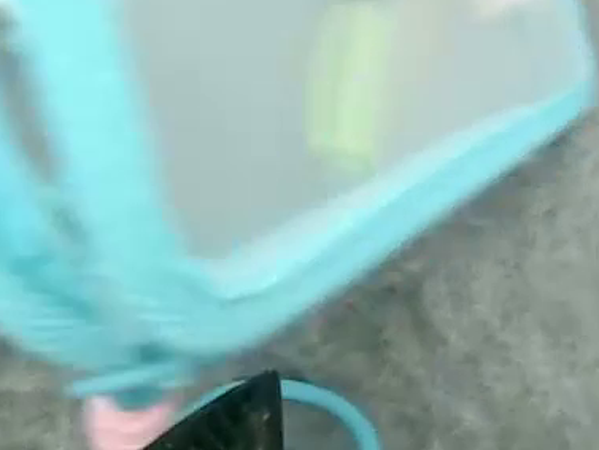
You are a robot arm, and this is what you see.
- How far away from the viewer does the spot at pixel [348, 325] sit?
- approximately 21.1cm
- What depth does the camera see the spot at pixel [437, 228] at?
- approximately 22.4cm
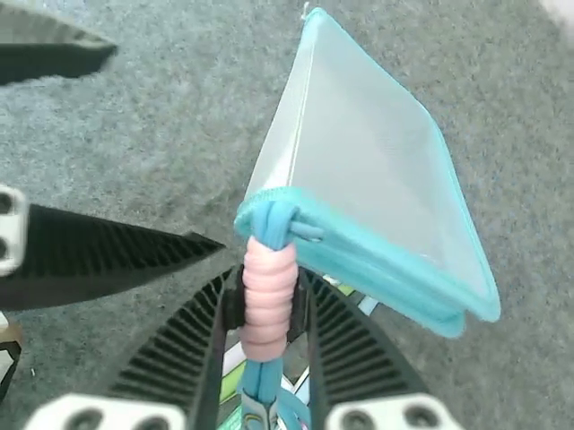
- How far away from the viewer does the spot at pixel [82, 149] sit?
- approximately 28.3cm
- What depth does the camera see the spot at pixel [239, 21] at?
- approximately 31.6cm
